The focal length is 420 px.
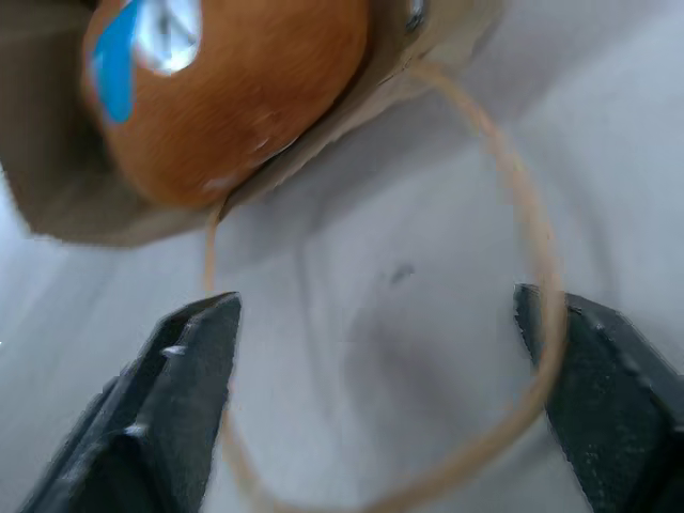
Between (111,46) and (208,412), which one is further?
(111,46)

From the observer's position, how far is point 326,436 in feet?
0.375

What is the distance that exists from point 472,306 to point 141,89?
0.106 metres

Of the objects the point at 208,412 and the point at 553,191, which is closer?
the point at 208,412

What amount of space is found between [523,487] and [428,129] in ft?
0.332

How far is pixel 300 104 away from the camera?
114 mm

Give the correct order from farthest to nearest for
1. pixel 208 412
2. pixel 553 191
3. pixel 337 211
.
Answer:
pixel 337 211, pixel 553 191, pixel 208 412

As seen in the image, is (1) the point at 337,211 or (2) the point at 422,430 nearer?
(2) the point at 422,430

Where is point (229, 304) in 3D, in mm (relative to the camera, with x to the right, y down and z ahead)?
(-25, 11, 96)

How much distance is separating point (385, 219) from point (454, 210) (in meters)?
0.023

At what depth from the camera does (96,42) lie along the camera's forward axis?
0.120 m

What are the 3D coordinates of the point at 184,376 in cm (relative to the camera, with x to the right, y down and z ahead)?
(-2.5, 2.0, 6.8)

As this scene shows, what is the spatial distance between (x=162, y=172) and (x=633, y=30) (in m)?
0.139

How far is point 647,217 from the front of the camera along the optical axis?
95 millimetres

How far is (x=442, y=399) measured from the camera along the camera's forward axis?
101 mm

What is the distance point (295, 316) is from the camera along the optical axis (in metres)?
0.137

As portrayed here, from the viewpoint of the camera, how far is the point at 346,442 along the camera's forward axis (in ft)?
0.363

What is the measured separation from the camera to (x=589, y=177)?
0.104 m

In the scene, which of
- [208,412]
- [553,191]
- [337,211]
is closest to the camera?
[208,412]

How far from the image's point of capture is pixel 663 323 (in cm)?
8.6

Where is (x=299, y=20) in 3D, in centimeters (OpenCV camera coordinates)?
(-0.9, -5.9, 10.2)

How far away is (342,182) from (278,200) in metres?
0.029

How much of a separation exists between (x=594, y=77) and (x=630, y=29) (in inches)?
0.67
